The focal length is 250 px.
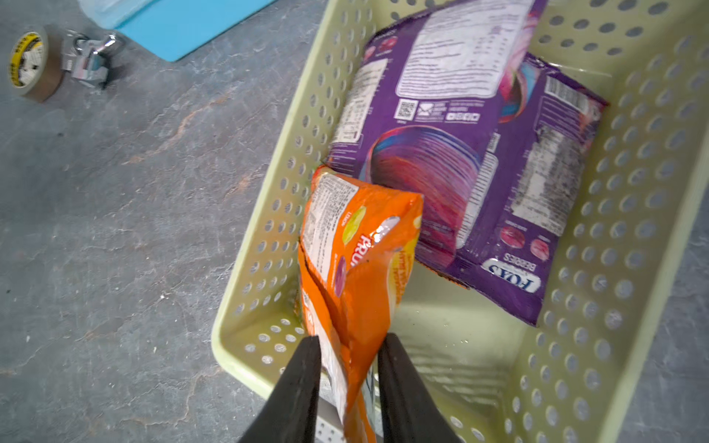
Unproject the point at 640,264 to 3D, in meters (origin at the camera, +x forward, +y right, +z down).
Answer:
(0.119, 0.140, 0.022)

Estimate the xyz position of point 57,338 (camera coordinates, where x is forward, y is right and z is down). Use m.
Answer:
(0.323, -0.380, 0.152)

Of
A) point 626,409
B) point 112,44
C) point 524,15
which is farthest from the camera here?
point 112,44

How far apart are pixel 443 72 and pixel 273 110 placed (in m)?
0.187

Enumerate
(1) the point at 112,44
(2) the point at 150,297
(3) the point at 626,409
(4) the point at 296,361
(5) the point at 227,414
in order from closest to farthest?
(4) the point at 296,361, (3) the point at 626,409, (5) the point at 227,414, (2) the point at 150,297, (1) the point at 112,44

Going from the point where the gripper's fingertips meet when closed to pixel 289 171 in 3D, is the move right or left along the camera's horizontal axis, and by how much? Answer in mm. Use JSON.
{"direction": "left", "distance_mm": 43}

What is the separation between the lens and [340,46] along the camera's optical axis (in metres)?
0.184

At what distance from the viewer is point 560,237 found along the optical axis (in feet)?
0.603

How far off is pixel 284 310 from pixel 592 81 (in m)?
0.306

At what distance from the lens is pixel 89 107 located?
1.143ft

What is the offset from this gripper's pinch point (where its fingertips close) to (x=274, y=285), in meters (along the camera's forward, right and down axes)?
(0.111, -0.062, 0.005)

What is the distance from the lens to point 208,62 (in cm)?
29.9

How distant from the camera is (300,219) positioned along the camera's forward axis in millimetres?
207

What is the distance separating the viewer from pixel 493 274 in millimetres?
172

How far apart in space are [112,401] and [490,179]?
452mm

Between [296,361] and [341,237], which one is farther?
[341,237]

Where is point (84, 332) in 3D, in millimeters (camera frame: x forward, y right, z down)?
(312, -332, 139)

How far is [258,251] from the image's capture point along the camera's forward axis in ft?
0.573

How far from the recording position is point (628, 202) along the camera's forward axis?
0.138 metres

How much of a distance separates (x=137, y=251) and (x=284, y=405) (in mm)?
337

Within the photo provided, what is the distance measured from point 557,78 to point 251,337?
10.86 inches

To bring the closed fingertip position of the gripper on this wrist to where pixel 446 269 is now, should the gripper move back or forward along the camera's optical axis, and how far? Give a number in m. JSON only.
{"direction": "forward", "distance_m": 0.077}

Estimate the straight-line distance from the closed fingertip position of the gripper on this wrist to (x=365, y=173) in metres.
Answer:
0.104

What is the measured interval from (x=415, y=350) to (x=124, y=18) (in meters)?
0.398

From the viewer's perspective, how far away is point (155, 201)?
301 millimetres

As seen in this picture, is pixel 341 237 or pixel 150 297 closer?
pixel 341 237

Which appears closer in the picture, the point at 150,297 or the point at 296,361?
the point at 296,361
